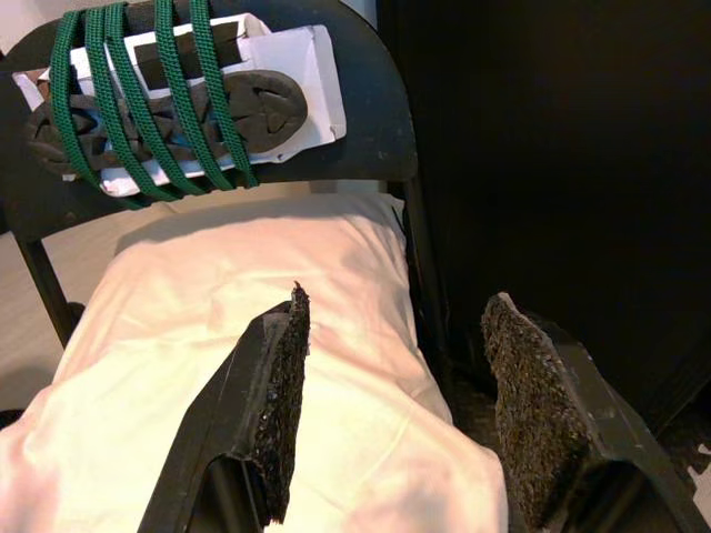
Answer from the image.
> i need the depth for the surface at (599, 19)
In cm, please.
Its depth is about 36.1 cm.
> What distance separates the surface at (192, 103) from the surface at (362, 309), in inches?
~9.0 in
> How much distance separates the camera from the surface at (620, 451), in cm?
About 6.4 cm from the camera.
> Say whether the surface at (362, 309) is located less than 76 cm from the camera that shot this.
Yes
